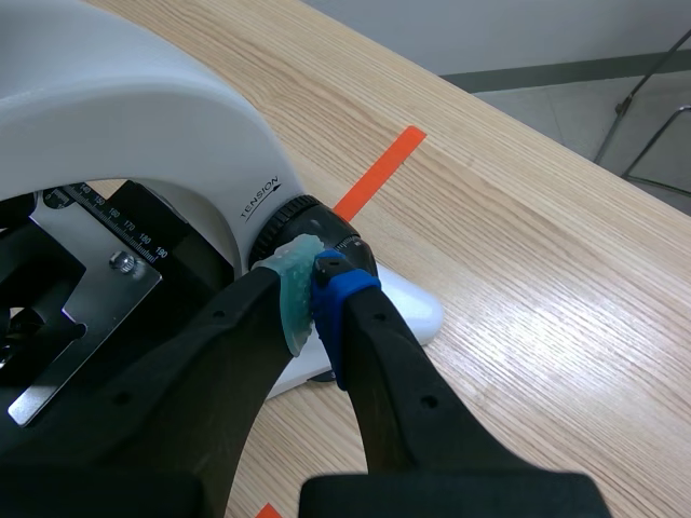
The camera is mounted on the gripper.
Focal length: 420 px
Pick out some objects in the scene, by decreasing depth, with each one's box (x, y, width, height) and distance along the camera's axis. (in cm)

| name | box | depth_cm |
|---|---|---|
| metal chair | [594, 30, 97, 166] | 128.4 |
| orange tape strip | [334, 126, 92, 95] | 39.8 |

